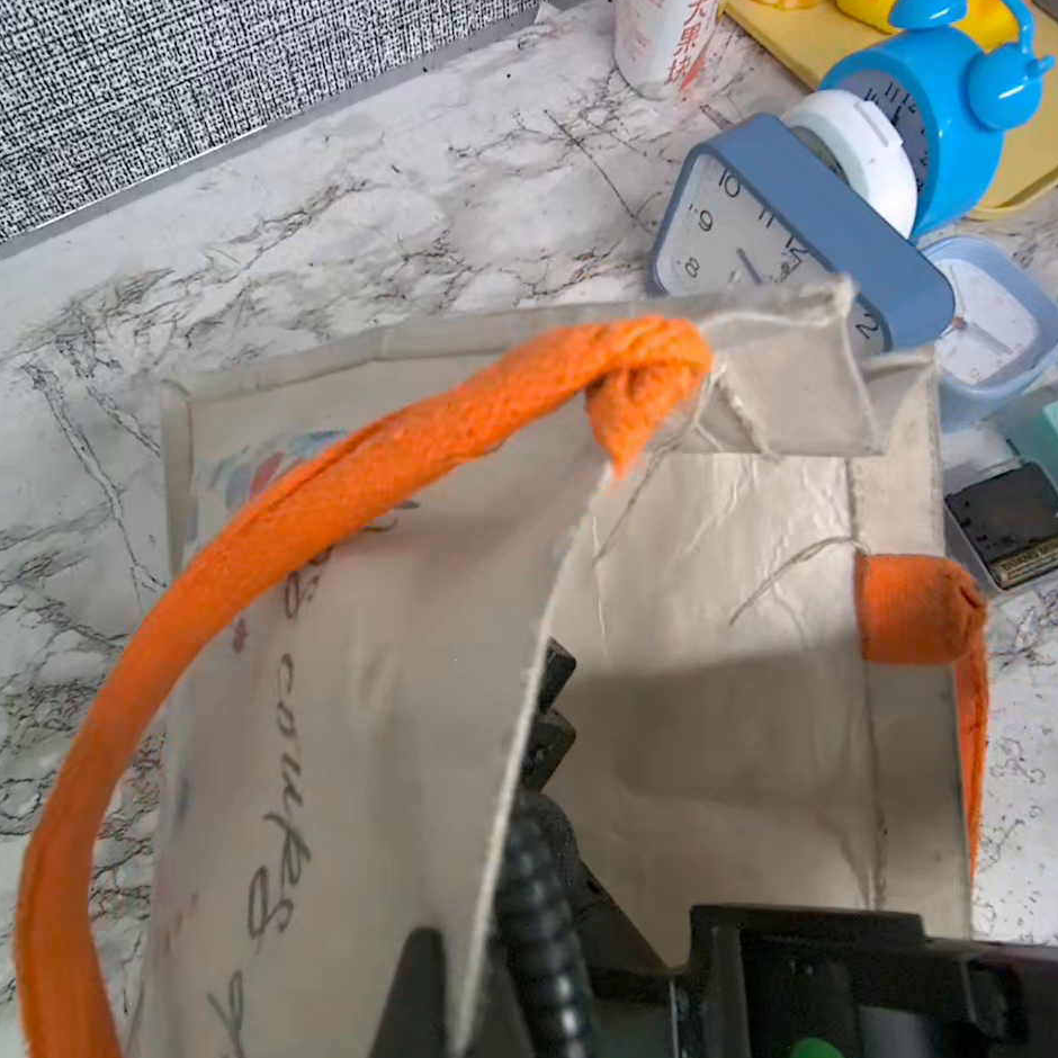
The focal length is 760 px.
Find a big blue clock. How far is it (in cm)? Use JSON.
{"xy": [956, 96], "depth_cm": 39.5}
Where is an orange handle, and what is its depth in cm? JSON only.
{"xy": [640, 364], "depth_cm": 10.2}
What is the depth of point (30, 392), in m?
0.45
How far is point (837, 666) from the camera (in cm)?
23.2
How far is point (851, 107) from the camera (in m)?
0.40
